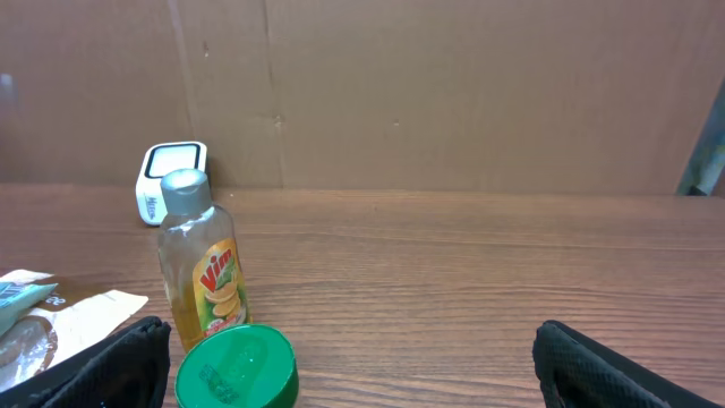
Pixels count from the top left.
Q1. Which of the green ribbed lid and the bottle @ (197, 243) is the more distant one from the gripper's fingertips?
A1. The bottle.

Q2. in this photo, which way does the snack packet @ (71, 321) have to slide to end up at the green ribbed lid: right or left?
A2. Right.

Q3. Ignoring left and right, is the bottle up or down from the snack packet in the picture?
A3. Up.

Q4. Moving the green ribbed lid so it sits at the snack packet: farther from the camera, or closer to the camera?
A4. Farther.

